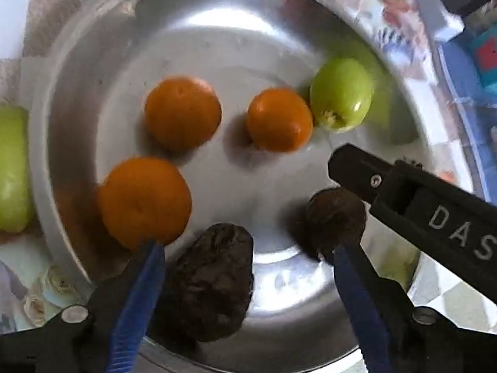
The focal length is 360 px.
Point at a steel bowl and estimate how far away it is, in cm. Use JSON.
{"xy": [238, 25], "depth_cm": 21.2}
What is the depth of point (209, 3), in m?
0.197
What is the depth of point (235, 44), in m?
0.210
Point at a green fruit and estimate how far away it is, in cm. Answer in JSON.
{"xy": [341, 86], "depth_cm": 19.6}
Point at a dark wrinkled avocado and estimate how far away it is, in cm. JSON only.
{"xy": [209, 283], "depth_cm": 13.2}
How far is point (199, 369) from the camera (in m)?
0.114
